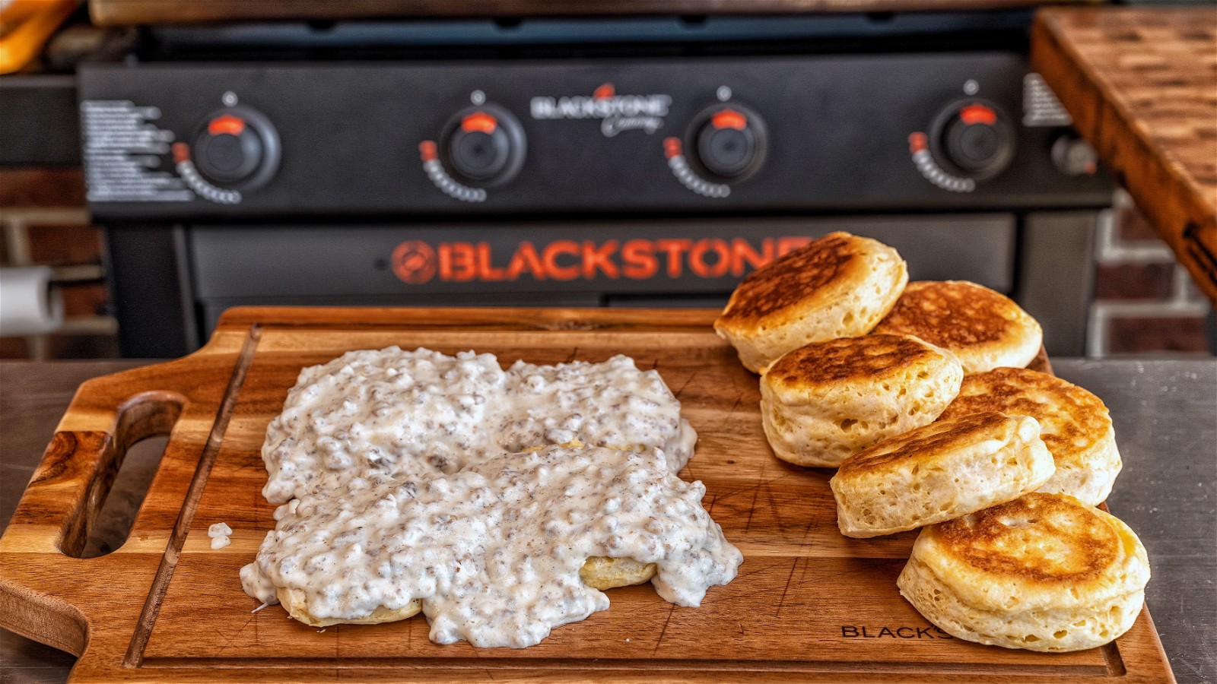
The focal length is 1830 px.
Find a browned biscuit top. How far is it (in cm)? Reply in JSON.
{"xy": [1032, 539], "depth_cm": 58.4}
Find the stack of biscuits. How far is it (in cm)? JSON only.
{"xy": [945, 441], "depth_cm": 59.2}
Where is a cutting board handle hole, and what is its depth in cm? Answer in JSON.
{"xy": [121, 473], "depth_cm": 72.1}
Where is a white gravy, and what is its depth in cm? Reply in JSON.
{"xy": [497, 542], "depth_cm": 62.1}
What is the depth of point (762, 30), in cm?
90.6
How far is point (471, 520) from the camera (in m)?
0.62
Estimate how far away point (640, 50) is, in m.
0.90
